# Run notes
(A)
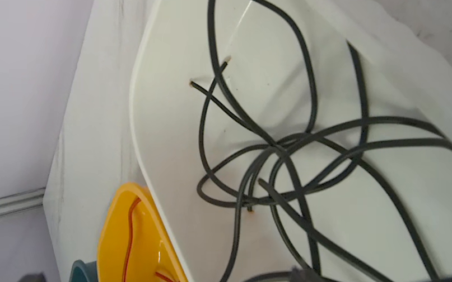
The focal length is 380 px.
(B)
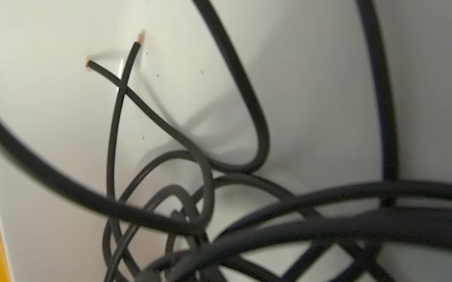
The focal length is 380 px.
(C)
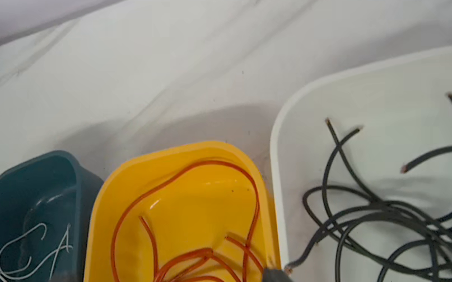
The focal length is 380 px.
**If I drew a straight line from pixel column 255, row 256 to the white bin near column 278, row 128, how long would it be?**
Measured in 3D, the distance from pixel column 255, row 256 to the white bin near column 278, row 128 is 0.104 m.

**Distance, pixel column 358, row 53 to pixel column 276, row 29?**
Measured in 3D, the distance from pixel column 358, row 53 to pixel column 276, row 29 is 0.085 m.

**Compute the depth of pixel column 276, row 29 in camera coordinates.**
Measured from the camera, pixel column 276, row 29 is 0.396 m away.

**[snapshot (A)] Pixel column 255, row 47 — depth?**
The camera is separated from pixel column 255, row 47 by 0.239 m.

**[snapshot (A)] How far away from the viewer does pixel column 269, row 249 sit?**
Looking through the camera, pixel column 269, row 249 is about 0.253 m away.

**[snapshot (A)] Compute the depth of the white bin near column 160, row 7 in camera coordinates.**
From the lens, the white bin near column 160, row 7 is about 0.208 m away.

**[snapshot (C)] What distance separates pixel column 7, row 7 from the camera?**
The estimated depth of pixel column 7, row 7 from the camera is 0.598 m.

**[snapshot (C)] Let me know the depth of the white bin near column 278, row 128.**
The white bin near column 278, row 128 lies at roughly 0.291 m from the camera.

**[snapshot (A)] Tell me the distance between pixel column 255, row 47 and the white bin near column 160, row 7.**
A string stretched from pixel column 255, row 47 to the white bin near column 160, row 7 would measure 0.066 m.

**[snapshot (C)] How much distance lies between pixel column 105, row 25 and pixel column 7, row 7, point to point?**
The direct distance between pixel column 105, row 25 and pixel column 7, row 7 works out to 0.232 m.

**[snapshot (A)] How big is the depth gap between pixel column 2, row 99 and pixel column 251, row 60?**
Relative to the camera, pixel column 2, row 99 is deeper than pixel column 251, row 60 by 0.302 m.

